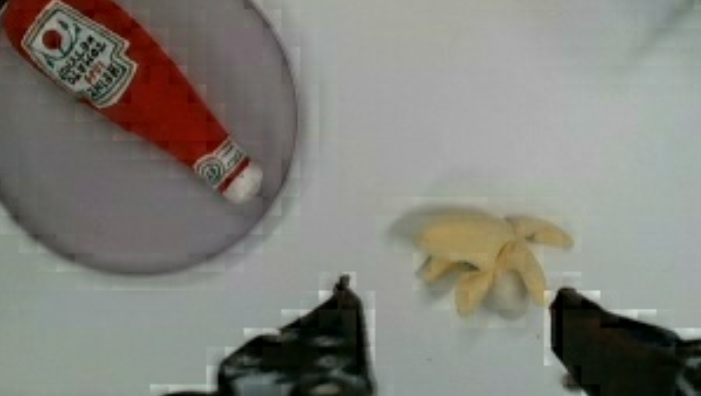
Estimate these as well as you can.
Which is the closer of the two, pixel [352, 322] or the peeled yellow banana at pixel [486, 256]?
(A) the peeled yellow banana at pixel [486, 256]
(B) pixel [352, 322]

B

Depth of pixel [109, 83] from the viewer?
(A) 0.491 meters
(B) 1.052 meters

A

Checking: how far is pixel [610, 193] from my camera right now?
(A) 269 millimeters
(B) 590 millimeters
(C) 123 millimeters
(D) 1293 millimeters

B

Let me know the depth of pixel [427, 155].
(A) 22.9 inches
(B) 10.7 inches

A

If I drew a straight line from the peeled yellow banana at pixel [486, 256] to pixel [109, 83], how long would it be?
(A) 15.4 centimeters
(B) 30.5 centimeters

B

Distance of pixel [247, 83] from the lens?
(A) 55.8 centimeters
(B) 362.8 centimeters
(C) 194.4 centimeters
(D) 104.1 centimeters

A

